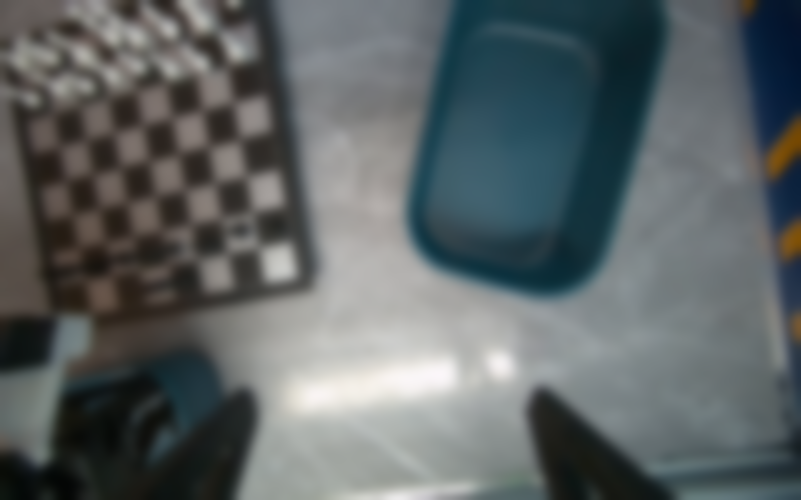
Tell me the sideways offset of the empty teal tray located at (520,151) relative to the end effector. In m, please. right: 0.133 m
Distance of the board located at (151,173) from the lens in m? 0.306 m
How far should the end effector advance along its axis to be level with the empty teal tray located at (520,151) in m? 0.228 m
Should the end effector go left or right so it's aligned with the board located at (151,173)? left
